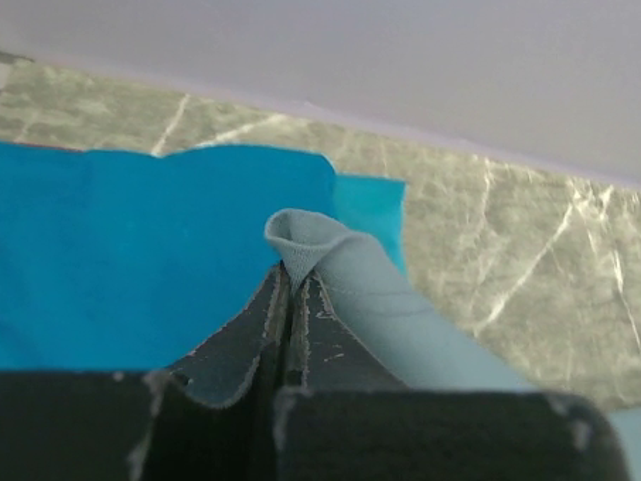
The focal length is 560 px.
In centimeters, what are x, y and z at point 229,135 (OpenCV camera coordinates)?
(-6.2, -7.3, 37.8)

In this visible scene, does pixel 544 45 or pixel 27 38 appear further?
pixel 27 38

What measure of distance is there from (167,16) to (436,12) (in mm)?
161

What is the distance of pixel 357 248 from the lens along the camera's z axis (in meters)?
0.155

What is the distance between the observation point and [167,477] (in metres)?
0.041

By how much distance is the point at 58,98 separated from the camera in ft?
1.181

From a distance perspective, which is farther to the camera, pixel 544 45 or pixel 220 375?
pixel 544 45

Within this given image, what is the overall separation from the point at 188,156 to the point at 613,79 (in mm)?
263

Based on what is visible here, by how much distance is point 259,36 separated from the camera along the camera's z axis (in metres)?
0.338

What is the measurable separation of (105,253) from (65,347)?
0.140 ft

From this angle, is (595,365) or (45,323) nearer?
(45,323)

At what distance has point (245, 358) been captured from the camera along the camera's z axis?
0.086 metres

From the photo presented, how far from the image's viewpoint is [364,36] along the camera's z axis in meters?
0.329

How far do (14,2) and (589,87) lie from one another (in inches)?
14.35

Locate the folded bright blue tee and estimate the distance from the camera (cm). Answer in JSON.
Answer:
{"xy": [67, 239], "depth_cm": 24.4}

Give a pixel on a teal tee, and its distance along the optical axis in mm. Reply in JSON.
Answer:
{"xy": [372, 201], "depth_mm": 301}

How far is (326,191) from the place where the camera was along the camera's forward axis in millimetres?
290

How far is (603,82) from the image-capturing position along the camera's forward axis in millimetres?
343

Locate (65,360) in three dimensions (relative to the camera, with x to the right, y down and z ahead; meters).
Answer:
(-0.103, 0.048, 0.225)
